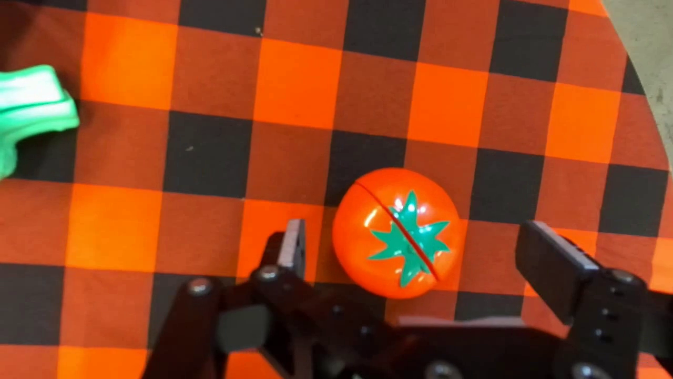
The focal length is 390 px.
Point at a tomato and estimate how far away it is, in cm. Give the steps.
Position in the image: (398, 233)
Edge pixels: (344, 197), (450, 271)
Span in the image = √((450 − 344)² + (271 − 197)²) = 129 px
True span ≈ 6.4 cm
Distance = focal length × true span ÷ span in the image = 390 × 6.4 ÷ 129 = 19.3 cm
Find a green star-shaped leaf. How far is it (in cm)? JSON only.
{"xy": [424, 233], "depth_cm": 18.0}
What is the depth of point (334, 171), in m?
0.208
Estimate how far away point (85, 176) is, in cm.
19.1
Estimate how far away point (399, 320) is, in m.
0.217
